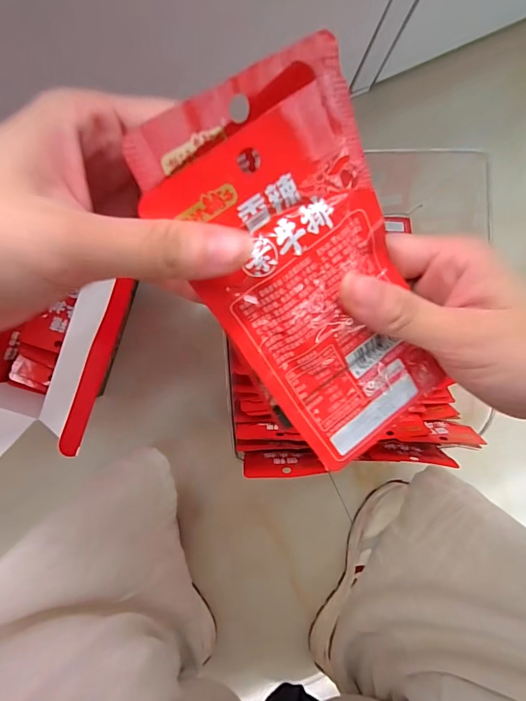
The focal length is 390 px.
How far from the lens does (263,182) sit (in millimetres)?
136

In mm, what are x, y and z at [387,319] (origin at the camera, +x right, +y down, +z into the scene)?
(50, -13, 158)

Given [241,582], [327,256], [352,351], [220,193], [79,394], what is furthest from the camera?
[241,582]

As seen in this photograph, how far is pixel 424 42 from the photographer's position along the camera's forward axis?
2.324 feet

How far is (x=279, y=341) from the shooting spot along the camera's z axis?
162 mm

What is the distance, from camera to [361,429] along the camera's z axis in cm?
19.1

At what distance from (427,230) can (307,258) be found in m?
0.407

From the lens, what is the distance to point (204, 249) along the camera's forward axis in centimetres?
12.4

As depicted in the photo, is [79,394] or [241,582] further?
[241,582]

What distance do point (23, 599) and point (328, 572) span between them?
1.360 ft

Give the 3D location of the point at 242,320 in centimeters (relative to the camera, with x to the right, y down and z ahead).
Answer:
(-0.8, -1.2, 15.5)

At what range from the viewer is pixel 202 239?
0.405 feet

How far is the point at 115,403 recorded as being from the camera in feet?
1.614

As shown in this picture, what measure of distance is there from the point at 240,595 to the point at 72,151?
525mm

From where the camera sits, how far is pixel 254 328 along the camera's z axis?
0.158 m

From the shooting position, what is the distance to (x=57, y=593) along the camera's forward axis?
20.6cm

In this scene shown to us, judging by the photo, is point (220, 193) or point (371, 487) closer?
point (220, 193)

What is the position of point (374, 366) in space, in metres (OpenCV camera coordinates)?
(0.053, 0.008, 0.185)

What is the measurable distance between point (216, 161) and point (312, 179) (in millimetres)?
36

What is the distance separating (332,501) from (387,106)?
0.501 meters

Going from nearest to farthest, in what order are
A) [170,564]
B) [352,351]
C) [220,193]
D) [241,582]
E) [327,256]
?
1. [220,193]
2. [327,256]
3. [352,351]
4. [170,564]
5. [241,582]

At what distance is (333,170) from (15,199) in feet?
0.345
